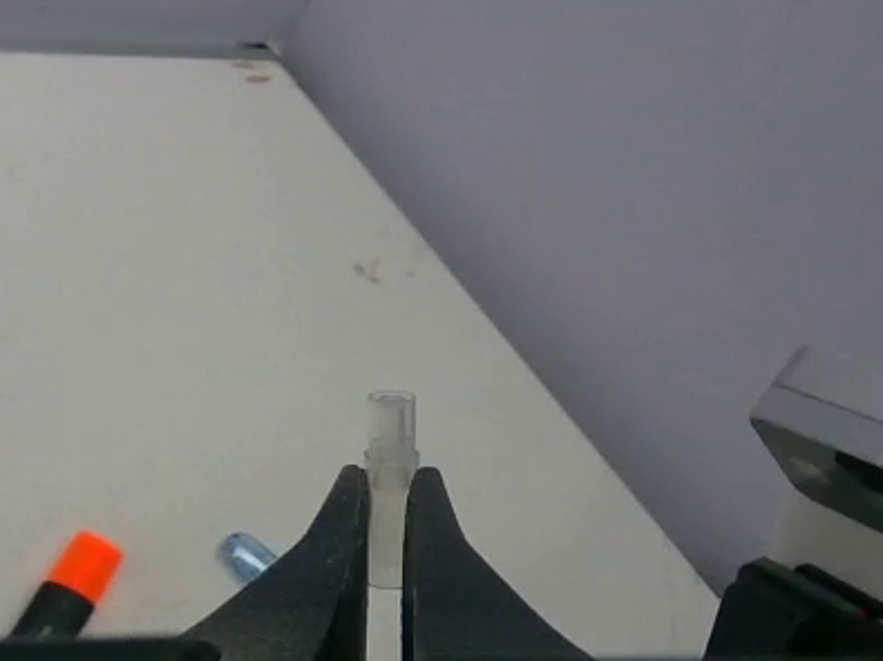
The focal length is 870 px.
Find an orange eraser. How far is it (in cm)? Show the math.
Pixel: (90, 561)
Edges: (73, 588), (102, 538)
Apparent size = sqrt((102 - 73)^2 + (588 - 538)^2) = 58 px
Physical size ≈ 2.7 cm
Distance = focal length * physical size / apparent size = 870 * 2.7 / 58 = 40.5 cm
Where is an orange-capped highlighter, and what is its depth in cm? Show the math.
Pixel: (59, 608)
Edges: (45, 579), (93, 609)
Apparent size = sqrt((93 - 45)^2 + (609 - 579)^2) = 57 px
Physical size ≈ 2.6 cm
Distance = focal length * physical size / apparent size = 870 * 2.6 / 57 = 39.7 cm
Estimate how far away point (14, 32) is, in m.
0.660
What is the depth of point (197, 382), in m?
0.543
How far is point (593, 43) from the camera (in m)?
0.703
